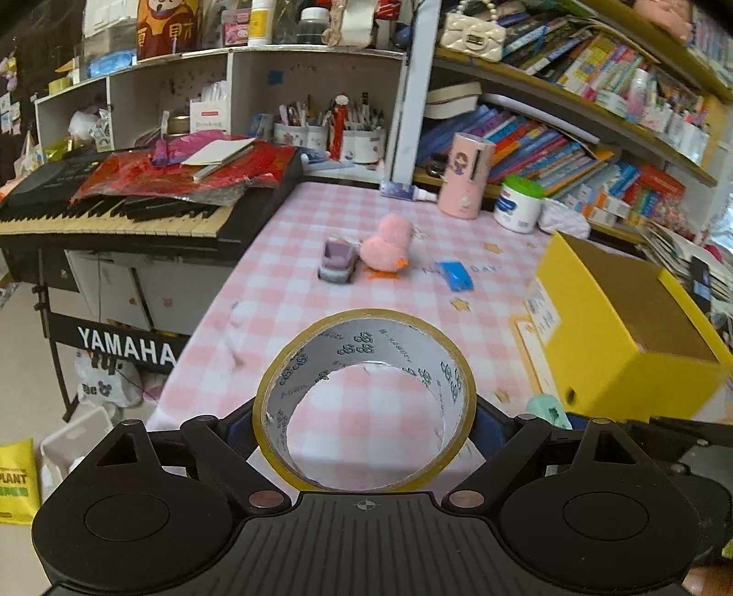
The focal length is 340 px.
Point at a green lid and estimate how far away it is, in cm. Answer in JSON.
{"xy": [527, 187], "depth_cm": 60.8}
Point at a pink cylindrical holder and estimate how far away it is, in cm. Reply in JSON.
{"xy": [469, 162], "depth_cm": 57.1}
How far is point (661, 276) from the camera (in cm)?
39.4
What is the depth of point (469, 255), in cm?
53.4
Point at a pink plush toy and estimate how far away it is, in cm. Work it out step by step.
Location: (383, 251)
Edges: (381, 270), (390, 213)
Size in the image = √((390 − 381)² + (270 − 213)²) = 58 px
Real size ≈ 7.2 cm
Distance from the camera = focal length × real size / size in the image = 340 × 7.2 / 58 = 42.2 cm
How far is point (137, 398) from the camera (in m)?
0.98
